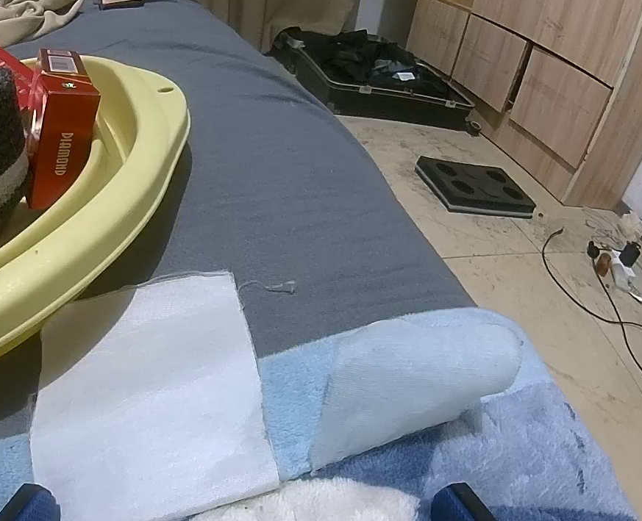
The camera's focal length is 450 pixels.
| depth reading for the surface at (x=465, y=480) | 12.2 centimetres |
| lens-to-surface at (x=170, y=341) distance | 14.5 centimetres |
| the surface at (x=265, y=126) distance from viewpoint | 28.3 centimetres |
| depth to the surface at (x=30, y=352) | 13.2 centimetres |
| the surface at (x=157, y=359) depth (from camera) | 13.9 centimetres |
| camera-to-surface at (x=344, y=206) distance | 23.0 centimetres |
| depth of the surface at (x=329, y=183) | 24.4 centimetres |
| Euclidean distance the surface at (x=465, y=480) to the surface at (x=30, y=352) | 14.8 centimetres |
